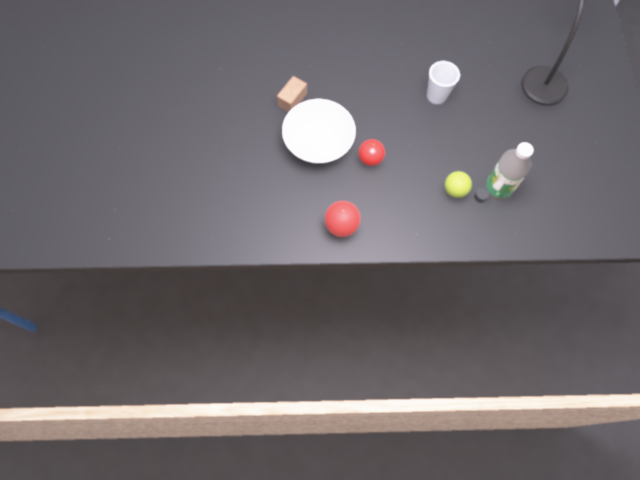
The bottle is approximately 0.06m in width.
The span of the bowl from edge to edge is 0.17m.
From where the picture was taken, the cup is about 1.39m away.
